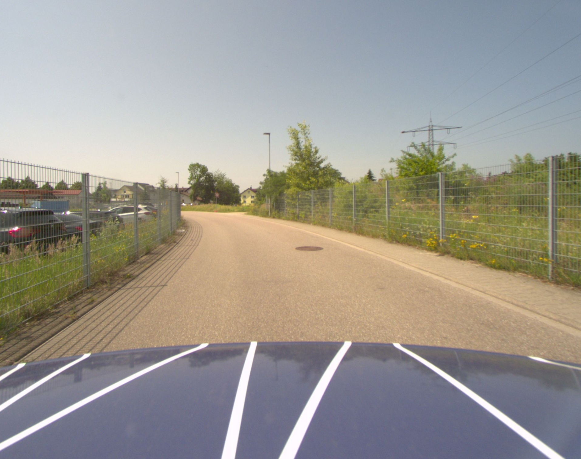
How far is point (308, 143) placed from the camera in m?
19.8

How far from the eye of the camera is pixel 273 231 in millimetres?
15004

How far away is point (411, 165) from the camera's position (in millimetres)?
18509

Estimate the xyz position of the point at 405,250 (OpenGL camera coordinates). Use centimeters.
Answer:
(338, -59, -898)

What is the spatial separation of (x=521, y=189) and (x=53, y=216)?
73.8 feet

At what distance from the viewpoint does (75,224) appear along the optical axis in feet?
14.1

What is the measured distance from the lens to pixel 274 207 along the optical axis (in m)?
24.6

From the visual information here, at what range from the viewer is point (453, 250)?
7.34 meters

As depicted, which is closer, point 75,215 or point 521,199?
point 75,215

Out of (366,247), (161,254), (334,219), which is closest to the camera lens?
(161,254)

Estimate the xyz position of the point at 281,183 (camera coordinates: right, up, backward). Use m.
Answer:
(-0.84, 3.80, -22.92)

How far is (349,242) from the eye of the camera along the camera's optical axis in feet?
35.7

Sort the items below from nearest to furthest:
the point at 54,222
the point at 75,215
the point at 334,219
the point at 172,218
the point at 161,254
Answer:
the point at 54,222 < the point at 75,215 < the point at 161,254 < the point at 172,218 < the point at 334,219

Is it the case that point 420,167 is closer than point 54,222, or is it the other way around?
point 54,222

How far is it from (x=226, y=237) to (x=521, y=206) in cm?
1620

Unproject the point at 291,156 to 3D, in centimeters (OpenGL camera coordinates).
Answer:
(-2, 535, -2012)

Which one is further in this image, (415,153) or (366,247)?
(415,153)

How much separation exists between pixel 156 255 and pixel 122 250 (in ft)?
5.45

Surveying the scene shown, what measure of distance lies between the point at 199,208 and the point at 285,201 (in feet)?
95.4

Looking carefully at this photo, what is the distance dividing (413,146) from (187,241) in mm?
14489

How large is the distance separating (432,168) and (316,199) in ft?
23.3

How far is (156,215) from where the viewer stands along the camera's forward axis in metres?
9.14

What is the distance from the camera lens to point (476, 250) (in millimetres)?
7360
